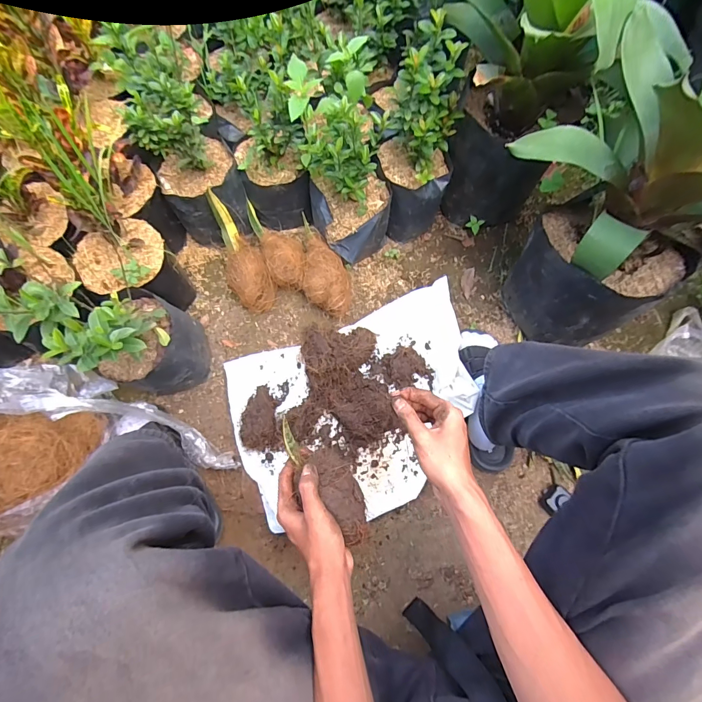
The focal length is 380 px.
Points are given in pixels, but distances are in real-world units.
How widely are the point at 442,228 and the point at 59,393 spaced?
80.0 cm

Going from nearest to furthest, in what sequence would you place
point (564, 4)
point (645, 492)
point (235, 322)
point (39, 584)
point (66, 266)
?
point (39, 584), point (645, 492), point (564, 4), point (66, 266), point (235, 322)

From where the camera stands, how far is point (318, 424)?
0.711 metres

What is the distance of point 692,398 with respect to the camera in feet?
0.895

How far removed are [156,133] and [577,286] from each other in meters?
0.715

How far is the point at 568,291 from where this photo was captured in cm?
61.4

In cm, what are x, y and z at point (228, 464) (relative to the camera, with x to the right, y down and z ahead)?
(-21.4, 19.8, 65.7)

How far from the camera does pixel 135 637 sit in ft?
0.648

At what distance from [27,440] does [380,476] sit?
1.773ft

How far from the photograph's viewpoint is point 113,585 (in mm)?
200

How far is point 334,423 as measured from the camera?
0.713 metres

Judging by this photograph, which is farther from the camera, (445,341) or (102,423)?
(445,341)

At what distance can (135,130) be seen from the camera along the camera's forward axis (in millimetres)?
596

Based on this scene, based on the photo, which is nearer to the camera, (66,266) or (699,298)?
(66,266)

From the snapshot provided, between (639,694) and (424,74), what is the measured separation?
747mm

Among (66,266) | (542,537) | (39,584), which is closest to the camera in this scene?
(39,584)

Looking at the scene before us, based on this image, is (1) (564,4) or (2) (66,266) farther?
(2) (66,266)

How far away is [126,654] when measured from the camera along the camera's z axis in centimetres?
19.3

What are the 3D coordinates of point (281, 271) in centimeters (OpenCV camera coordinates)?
(-13.8, -15.7, 75.0)

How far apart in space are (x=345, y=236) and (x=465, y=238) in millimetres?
310

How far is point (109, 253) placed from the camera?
644 millimetres

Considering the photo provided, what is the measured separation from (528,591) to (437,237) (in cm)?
71.8

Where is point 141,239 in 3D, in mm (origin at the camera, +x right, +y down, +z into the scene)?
(-357, -190, 643)
